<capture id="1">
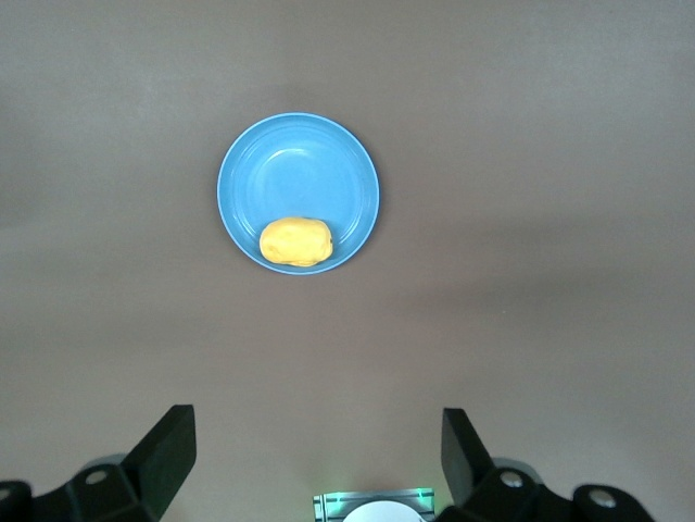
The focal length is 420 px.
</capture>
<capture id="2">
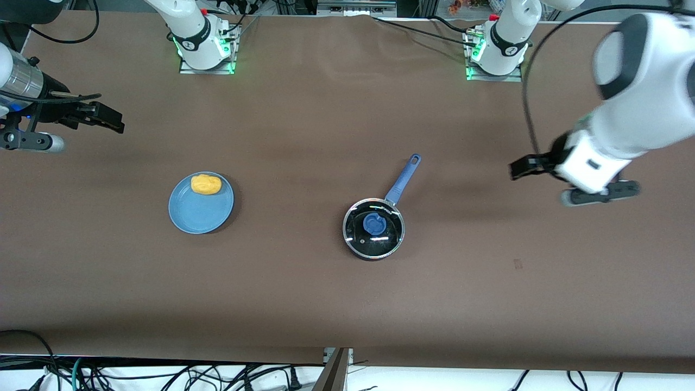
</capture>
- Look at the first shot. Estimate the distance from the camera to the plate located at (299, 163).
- 52.4 centimeters
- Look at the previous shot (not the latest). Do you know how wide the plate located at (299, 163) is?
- 20.0 centimeters
